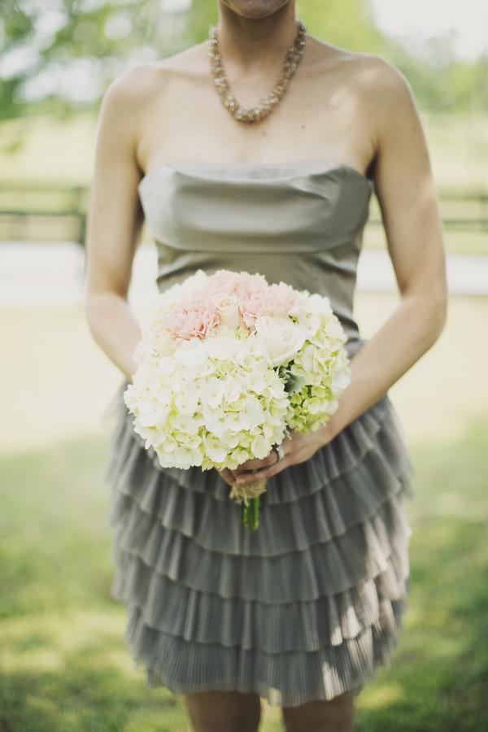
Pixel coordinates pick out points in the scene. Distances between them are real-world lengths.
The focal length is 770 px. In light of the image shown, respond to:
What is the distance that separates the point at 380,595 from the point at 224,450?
2.88ft

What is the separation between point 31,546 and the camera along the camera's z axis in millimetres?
4895

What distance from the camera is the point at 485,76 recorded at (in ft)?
93.3

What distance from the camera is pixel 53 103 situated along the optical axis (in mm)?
7383

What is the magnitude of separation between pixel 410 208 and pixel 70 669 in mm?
2731

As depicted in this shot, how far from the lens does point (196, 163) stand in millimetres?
2086

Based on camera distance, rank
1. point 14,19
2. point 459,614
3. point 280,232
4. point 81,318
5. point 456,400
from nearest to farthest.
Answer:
point 280,232, point 459,614, point 14,19, point 456,400, point 81,318

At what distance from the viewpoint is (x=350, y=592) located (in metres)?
2.16

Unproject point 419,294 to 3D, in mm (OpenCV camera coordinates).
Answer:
(473, -192, 2088)

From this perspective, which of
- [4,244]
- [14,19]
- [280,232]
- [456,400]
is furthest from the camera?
[4,244]

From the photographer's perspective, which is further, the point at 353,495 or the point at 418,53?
the point at 418,53

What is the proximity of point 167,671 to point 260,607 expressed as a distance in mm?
325

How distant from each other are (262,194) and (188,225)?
0.22 m

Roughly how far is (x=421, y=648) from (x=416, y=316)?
228 cm

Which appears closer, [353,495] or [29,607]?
[353,495]

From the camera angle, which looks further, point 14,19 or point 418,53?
point 418,53

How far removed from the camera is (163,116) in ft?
7.09

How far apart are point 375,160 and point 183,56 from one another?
66 centimetres

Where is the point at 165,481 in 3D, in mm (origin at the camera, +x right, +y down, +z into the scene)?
(-225, 330, 2215)

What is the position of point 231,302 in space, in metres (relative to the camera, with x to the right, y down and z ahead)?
(-0.03, -0.14, 1.70)

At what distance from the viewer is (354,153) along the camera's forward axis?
2.05 m

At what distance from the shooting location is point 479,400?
768 cm

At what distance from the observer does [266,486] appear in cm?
212
